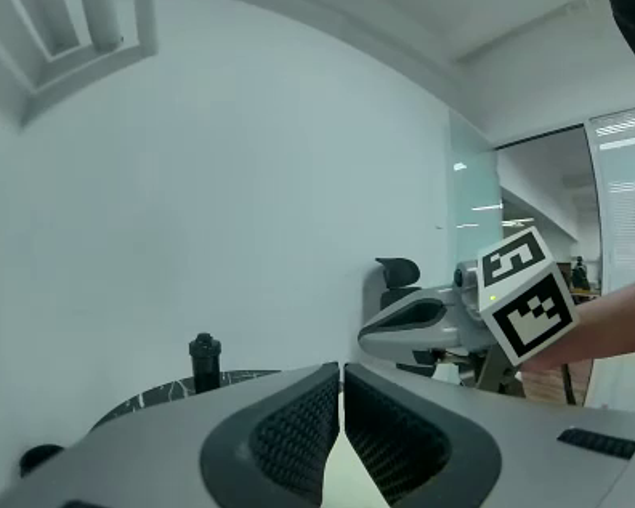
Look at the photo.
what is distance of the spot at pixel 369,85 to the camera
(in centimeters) 145.5 cm
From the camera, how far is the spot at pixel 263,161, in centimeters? 108.8 cm
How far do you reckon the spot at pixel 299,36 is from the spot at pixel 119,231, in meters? 1.481 m
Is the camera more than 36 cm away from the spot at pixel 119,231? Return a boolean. true
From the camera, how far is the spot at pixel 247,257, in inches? 40.9 in
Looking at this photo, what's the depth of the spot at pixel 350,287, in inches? 50.4 in
